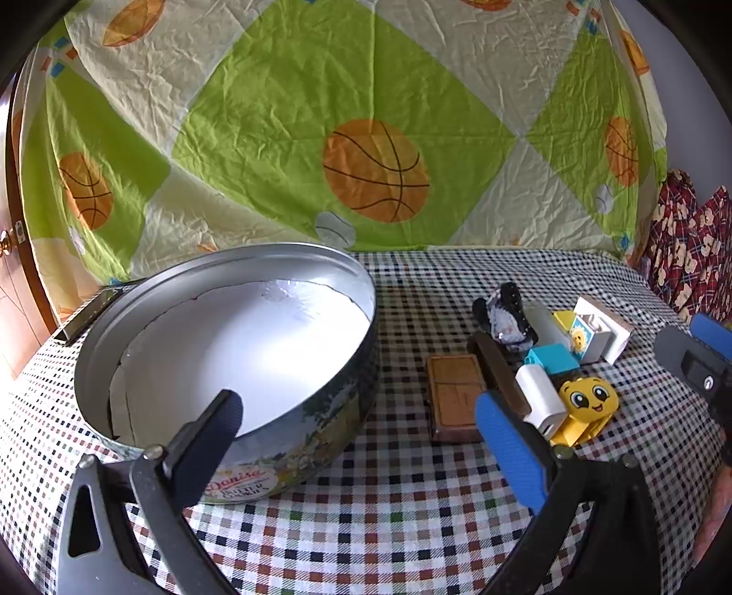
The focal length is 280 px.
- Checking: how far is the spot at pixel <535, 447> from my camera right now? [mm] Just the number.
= 66
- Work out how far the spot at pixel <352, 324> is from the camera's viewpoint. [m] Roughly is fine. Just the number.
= 0.26
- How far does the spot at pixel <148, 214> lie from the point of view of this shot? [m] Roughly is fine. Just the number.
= 0.35
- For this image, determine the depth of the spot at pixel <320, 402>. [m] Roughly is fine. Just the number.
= 0.12
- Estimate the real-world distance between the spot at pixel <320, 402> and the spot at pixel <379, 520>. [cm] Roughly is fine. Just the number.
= 8
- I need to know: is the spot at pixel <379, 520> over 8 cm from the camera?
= Yes.
